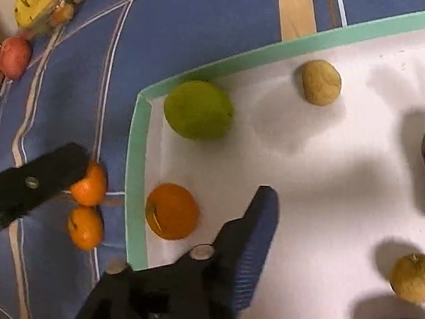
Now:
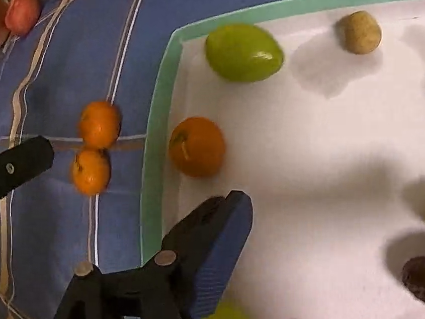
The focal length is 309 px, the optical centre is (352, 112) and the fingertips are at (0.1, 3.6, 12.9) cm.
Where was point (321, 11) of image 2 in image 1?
[278, 61]
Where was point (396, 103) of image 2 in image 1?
[359, 160]
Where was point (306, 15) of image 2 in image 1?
[264, 66]
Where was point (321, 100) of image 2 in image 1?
[283, 160]
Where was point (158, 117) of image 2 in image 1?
[135, 180]
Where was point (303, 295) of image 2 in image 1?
out of view
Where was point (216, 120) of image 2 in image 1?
[185, 183]
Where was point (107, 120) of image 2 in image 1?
[94, 178]
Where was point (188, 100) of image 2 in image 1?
[161, 160]
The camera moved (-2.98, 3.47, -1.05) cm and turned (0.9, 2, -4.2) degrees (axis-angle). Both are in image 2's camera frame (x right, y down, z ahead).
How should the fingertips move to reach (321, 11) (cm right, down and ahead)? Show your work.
In image 1: (278, 61)
Lens distortion: small
Corrected for the turn = (278, 61) rotated by (-0.9, -2, 4.2) degrees = (271, 60)
Shift in x = 271 - 321 = -50 px
Pixels from centre = 271 - 352 = -81 px
Depth = (focal length · move right - pixels from centre · move ahead) / shift = (309 · (-2.98) - (-81) · (-1.05)) / (-50) = (-920.82 - 85.05) / (-50) = -1005.87 / (-50) = 20.1 cm
Right of the camera ≈ -2.1 cm
Down from the camera ≈ -6.9 cm
Offset = (right, down, depth) - fingertips = (-2.1, -6.9, 20.1) - (0.1, 3.6, 12.9) = (-2.2, -10.5, 7.2) cm
Between the fingers? no
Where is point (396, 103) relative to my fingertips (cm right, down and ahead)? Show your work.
In image 1: (359, 160)
Lens distortion: small
Corrected for the turn = (359, 160) rotated by (-0.9, -2, 4.2) degrees = (345, 165)
Shift in y = 165 - 103 = 62 px
Pixels from centre = 165 - 112 = 53 px
Depth = (focal length · move down - pixels from centre · move ahead) / shift = (309 · 3.47 - 53 · (-1.05)) / 62 = (1072.23 - (-55.65)) / 62 = 1127.88 / 62 = 18.2 cm
Right of the camera = (x - centre x) · depth / focal length = (396 - 352) · 18.2 / 309 = 2.6 cm
Down from the camera = (y - centre y) · depth / focal length = (103 - 112) · 18.2 / 309 = -0.5 cm
Offset = (right, down, depth) - fingertips = (2.6, -0.5, 18.2) - (0.1, 3.6, 12.9) = (2.5, -4.1, 5.3) cm
Between the fingers? no
